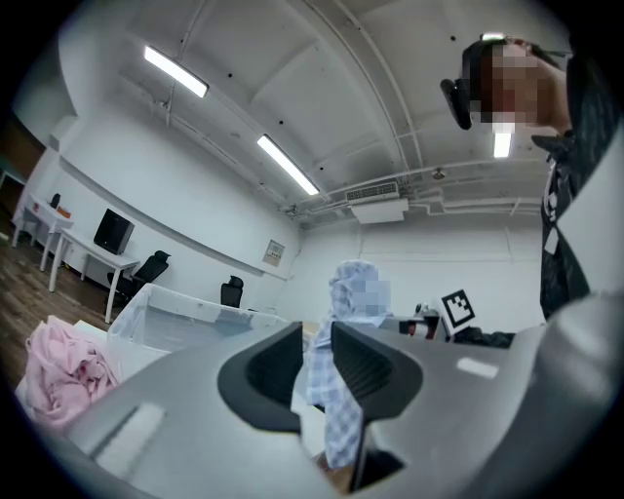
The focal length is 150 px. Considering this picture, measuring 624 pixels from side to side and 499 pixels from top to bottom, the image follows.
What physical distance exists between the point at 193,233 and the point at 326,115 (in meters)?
2.830

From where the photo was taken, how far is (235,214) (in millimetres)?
2725

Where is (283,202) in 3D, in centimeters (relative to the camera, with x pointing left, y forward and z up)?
(74.0, 323.2, 106.4)

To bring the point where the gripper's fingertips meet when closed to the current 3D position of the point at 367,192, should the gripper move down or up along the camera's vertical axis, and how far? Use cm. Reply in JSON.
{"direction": "up", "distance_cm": 93.8}

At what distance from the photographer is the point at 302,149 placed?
2.238m

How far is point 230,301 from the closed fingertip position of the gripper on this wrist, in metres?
2.354

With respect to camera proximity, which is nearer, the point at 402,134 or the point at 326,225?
the point at 402,134

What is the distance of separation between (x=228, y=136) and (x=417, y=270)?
155.72 inches

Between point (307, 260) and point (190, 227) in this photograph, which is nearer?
point (190, 227)

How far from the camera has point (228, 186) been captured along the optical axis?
258.0 cm

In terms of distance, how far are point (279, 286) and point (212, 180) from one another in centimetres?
275.9

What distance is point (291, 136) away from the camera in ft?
6.688

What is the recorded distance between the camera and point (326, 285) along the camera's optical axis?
9.646 feet

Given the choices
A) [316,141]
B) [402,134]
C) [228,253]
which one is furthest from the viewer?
[228,253]

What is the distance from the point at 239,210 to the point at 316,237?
1912 mm

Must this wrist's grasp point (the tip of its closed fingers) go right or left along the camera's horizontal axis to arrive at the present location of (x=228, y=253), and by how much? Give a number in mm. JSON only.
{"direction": "left", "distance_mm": 1712}

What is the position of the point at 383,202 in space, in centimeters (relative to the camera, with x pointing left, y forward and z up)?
(-106.2, 213.0, 72.9)

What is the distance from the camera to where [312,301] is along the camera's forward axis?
9.652ft

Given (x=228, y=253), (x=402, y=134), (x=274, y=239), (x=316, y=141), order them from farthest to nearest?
(x=274, y=239)
(x=228, y=253)
(x=316, y=141)
(x=402, y=134)

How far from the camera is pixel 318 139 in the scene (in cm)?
201.3

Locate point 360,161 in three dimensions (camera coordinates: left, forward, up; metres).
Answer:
(-0.733, 2.166, 1.445)

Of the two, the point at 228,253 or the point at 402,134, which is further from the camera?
the point at 228,253

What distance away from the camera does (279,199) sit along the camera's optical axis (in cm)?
322.1

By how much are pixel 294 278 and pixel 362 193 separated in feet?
7.930

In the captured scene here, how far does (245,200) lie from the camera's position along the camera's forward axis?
2862 millimetres

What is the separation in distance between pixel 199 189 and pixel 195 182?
0.150 meters

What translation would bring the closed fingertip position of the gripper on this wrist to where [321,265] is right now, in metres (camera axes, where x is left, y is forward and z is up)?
(-0.115, 3.127, -0.321)
